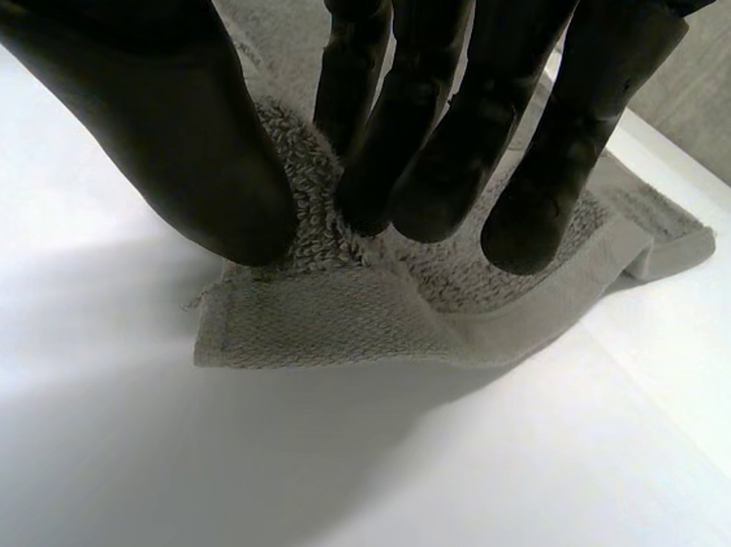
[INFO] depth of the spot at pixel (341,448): 12 cm
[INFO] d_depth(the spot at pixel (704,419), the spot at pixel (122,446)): 9 cm
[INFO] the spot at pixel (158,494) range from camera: 10 cm
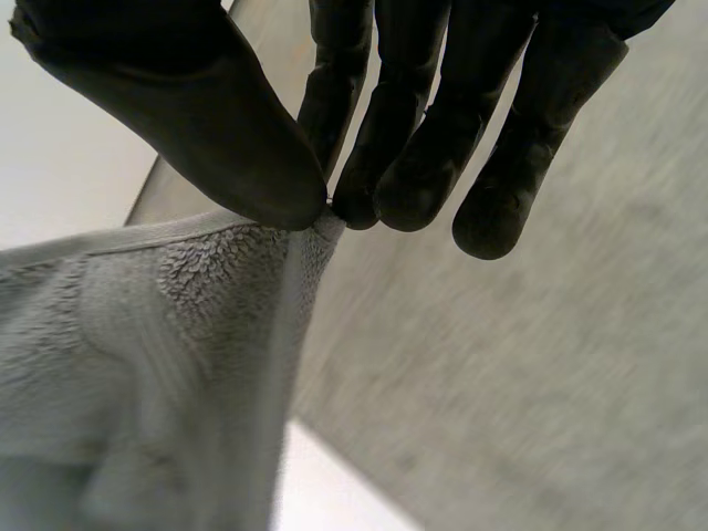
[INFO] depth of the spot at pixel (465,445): 64 cm
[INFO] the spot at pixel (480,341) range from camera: 65 cm
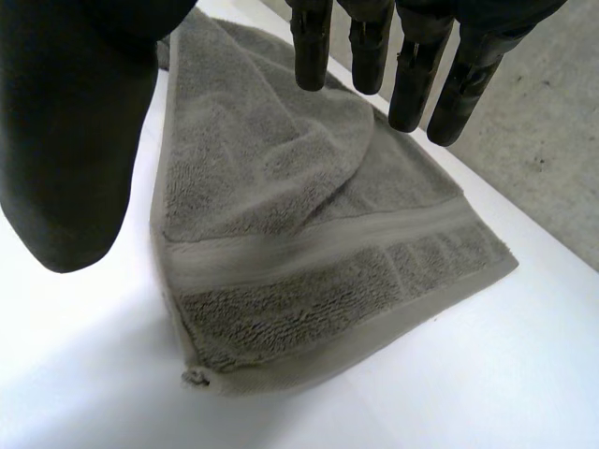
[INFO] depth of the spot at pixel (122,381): 15 cm
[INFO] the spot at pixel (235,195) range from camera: 26 cm
